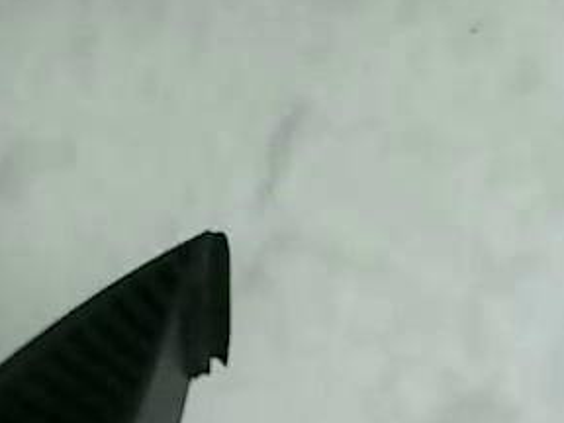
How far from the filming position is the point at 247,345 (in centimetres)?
22.3

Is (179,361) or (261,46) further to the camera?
(261,46)

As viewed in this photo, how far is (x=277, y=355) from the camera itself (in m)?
0.224

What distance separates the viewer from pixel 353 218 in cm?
21.3

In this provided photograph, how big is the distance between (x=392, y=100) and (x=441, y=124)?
0.013 meters

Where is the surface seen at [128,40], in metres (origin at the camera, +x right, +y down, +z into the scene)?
(-0.035, -0.039, 0.201)

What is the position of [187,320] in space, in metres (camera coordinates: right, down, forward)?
(-0.013, 0.015, 0.124)

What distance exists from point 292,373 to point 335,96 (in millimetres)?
71

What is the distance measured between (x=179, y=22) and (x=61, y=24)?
0.088 ft

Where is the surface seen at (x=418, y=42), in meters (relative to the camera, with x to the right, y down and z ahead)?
(0.031, -0.039, 0.201)

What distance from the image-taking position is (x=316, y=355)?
0.223 m

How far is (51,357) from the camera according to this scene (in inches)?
4.22

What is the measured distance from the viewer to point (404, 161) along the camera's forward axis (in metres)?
0.209

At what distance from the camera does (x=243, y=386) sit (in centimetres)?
22.5

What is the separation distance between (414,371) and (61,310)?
0.088 m

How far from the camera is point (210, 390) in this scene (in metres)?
0.225

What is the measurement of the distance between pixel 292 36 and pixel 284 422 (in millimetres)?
97

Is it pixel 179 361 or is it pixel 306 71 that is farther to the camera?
pixel 306 71

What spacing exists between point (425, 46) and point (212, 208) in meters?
0.064

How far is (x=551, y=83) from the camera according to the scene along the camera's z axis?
20.4 centimetres
